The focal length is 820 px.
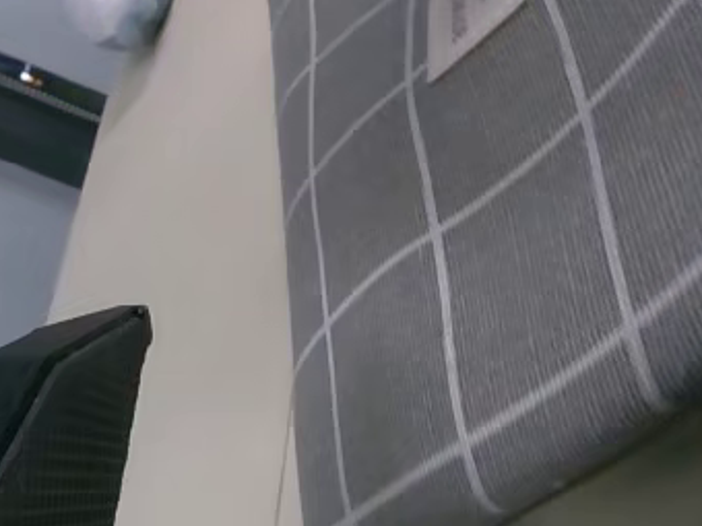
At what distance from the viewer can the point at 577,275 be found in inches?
4.13

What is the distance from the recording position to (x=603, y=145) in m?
0.108

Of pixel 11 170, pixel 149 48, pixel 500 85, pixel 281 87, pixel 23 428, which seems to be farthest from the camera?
pixel 11 170

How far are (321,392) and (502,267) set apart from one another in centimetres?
5.3

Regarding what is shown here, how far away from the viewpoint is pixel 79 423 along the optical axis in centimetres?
7.8

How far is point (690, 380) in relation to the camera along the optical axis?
3.49 inches

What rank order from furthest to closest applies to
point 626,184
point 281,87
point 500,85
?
point 281,87, point 500,85, point 626,184

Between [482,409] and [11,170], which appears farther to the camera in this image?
[11,170]

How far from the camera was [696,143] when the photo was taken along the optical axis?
0.093 m

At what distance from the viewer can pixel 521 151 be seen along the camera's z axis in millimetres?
125

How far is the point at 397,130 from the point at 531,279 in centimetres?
5.7

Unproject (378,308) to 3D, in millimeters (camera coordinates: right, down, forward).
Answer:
(5, 8, 146)

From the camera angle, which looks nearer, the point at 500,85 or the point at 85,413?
the point at 85,413

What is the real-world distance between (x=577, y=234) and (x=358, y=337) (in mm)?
54

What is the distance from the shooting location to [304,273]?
0.176 meters

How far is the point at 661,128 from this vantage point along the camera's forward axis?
0.325 ft

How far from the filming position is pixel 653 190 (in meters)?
0.097

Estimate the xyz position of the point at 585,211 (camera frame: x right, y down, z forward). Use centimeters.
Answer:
(3.1, -0.7, 10.7)

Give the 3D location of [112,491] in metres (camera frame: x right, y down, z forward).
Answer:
(-0.026, 0.025, 0.088)

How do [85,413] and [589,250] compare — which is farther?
[589,250]

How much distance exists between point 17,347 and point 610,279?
0.219ft

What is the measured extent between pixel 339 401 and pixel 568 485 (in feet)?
0.175

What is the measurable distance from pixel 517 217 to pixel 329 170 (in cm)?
6.8
